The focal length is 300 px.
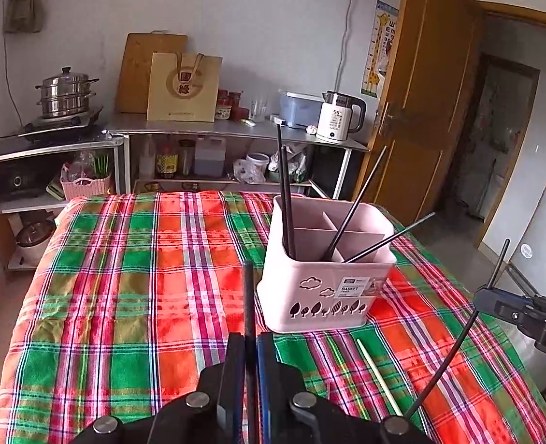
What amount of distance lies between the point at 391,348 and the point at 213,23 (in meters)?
1.61

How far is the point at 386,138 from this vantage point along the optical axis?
4.714ft

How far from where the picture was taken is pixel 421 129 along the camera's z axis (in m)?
1.51

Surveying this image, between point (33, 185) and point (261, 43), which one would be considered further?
point (261, 43)

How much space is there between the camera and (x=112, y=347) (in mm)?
274

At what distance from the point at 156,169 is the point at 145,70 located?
535 millimetres

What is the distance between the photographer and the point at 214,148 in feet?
4.93

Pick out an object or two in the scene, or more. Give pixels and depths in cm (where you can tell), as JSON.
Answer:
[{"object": "wooden door", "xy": [425, 86], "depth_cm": 136.1}, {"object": "pink divided basket", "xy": [326, 296], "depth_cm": 34.1}, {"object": "steamer pot", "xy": [66, 93], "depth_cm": 96.0}, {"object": "black chopstick", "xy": [249, 308]}, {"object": "pale chopstick", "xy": [380, 378], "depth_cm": 30.7}, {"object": "white kettle", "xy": [341, 116], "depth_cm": 128.4}]

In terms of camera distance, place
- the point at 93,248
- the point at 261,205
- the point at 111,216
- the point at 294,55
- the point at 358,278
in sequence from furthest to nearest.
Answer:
the point at 294,55 → the point at 261,205 → the point at 111,216 → the point at 93,248 → the point at 358,278

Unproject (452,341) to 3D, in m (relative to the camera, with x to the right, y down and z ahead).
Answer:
(0.288, 0.175, 0.379)

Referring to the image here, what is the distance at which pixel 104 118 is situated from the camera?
123.5 centimetres

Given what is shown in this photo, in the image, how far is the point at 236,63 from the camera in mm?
1444

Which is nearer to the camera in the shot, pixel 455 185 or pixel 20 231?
pixel 20 231

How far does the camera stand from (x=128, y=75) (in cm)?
124.3

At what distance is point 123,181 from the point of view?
112.9 centimetres

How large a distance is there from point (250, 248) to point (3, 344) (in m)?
1.19

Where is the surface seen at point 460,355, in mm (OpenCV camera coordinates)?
(295, 191, 356)

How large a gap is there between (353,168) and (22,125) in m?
1.81
